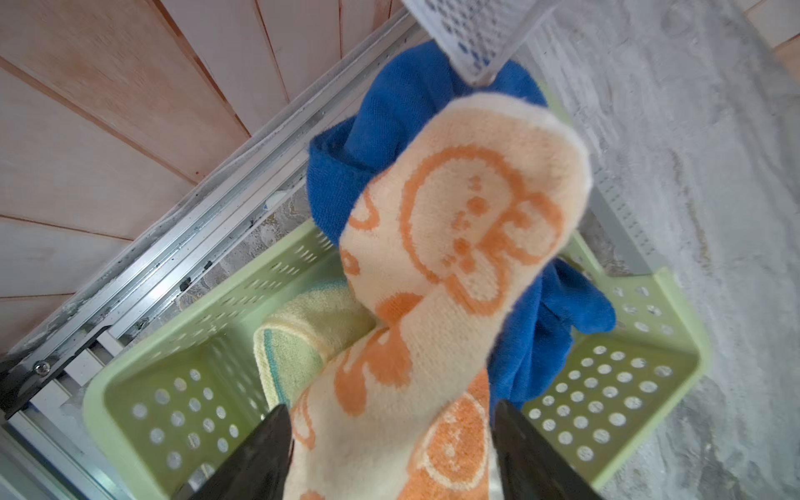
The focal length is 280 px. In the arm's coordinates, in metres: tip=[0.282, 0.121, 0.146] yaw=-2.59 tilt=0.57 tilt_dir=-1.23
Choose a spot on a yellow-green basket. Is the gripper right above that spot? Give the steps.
Yellow-green basket: at (173, 405)
Going straight down, the gripper lands at: (389, 419)
Gap right in the picture ≈ -0.110 m
Gap up in the picture ≈ -0.019 m (measured in the arm's xy plane; from this camera angle, the point appears above the landing spot)
Picture right, in the arm's axes = (cos(yaw), sin(yaw)) = (cos(-2.59), sin(-2.59)) = (-0.852, -0.524)
Picture up, in the arm's axes = (-sin(yaw), cos(yaw)) = (0.524, -0.852)
Move = gap right × picture right + gap up × picture up = -0.110 × (-0.852, -0.524) + (-0.019) × (0.524, -0.852) = (0.084, 0.074) m
New position = tip + move = (0.282, 0.121) + (0.084, 0.074) = (0.366, 0.195) m
Length of the move = √(0.084² + 0.074²) = 0.112 m
Lined up (within 0.02 m)? 0.112 ≥ 0.02, so no
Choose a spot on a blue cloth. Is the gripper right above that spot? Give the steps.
Blue cloth: at (418, 82)
Going straight down, the gripper lands at: (389, 419)
Gap right in the picture ≈ 0.020 m
Gap up in the picture ≈ 0.138 m
Picture right, in the arm's axes = (cos(yaw), sin(yaw)) = (cos(-2.59), sin(-2.59)) = (-0.852, -0.524)
Picture up, in the arm's axes = (-sin(yaw), cos(yaw)) = (0.524, -0.852)
Move = gap right × picture right + gap up × picture up = 0.020 × (-0.852, -0.524) + 0.138 × (0.524, -0.852) = (0.055, -0.128) m
New position = tip + move = (0.282, 0.121) + (0.055, -0.128) = (0.337, -0.007) m
Length of the move = √(0.055² + (-0.128)²) = 0.139 m
Lined up (within 0.02 m)? 0.139 ≥ 0.02, so no
